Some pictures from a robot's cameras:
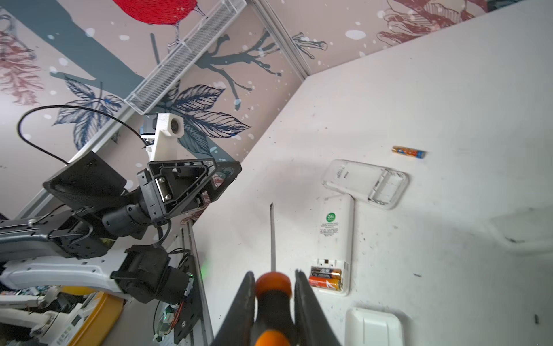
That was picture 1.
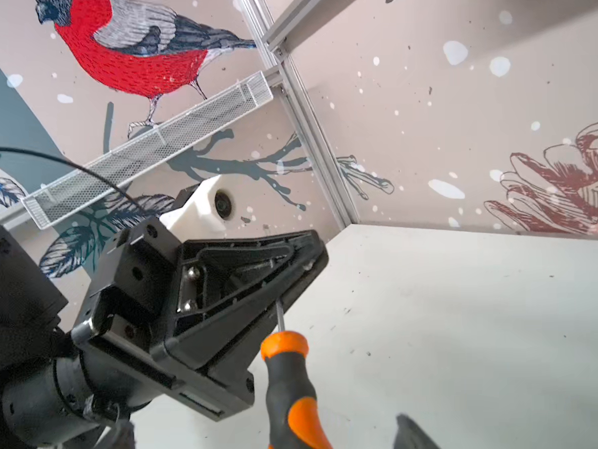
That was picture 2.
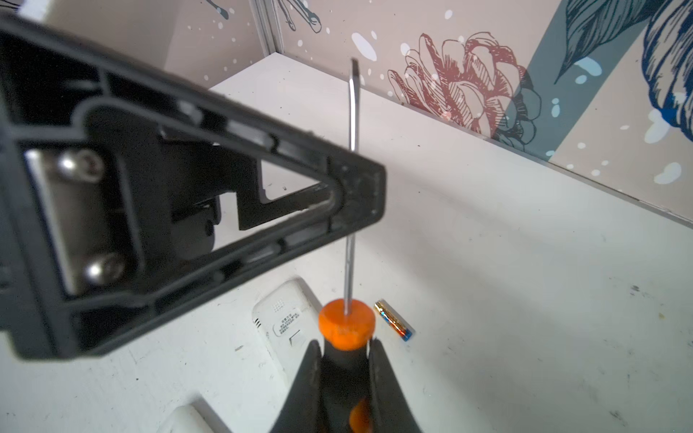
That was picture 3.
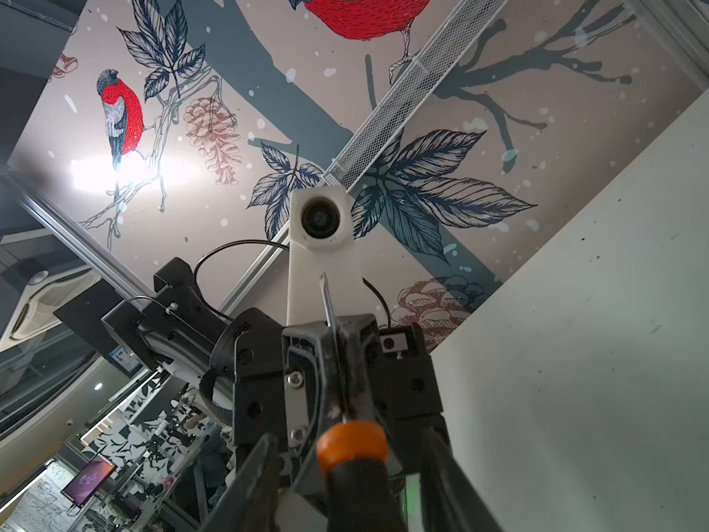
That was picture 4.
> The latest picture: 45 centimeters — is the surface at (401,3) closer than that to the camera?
No
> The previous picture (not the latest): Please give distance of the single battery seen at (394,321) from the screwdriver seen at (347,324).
17.8 centimeters
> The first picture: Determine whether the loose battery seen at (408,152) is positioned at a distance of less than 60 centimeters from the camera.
Yes
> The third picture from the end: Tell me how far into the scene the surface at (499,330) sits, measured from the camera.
37.2 centimeters
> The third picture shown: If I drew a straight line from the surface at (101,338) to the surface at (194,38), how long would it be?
63.2 centimeters
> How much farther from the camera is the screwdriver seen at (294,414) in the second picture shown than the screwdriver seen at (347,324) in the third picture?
3.1 centimeters
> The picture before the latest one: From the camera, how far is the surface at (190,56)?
51.2 centimeters
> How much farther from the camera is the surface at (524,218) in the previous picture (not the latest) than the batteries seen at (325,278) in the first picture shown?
5.9 centimeters
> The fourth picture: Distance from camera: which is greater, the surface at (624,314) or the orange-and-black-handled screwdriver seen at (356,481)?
The surface at (624,314)
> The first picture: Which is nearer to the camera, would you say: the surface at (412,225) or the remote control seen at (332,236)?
The surface at (412,225)
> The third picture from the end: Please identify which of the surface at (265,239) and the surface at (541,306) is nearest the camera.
The surface at (265,239)
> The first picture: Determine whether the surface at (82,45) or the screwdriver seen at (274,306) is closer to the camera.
The screwdriver seen at (274,306)
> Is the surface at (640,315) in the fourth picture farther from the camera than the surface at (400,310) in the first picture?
Yes
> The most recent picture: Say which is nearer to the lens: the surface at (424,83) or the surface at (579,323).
The surface at (579,323)
